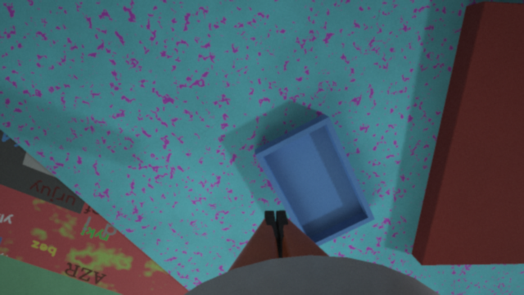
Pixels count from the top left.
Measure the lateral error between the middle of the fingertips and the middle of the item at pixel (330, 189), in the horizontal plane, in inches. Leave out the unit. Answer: 1.2
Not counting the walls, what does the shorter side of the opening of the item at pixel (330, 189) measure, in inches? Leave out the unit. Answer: 1.7
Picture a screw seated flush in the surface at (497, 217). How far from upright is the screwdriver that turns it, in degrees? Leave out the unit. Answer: 0
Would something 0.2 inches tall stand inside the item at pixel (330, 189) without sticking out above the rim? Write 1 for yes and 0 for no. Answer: 1
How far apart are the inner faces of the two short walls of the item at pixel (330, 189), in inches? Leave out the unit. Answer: 2.8
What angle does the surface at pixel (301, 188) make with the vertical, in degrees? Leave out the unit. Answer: 90
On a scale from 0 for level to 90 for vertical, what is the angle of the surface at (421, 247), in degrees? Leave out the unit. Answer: 89
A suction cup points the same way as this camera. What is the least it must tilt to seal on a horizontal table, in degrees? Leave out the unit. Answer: 17
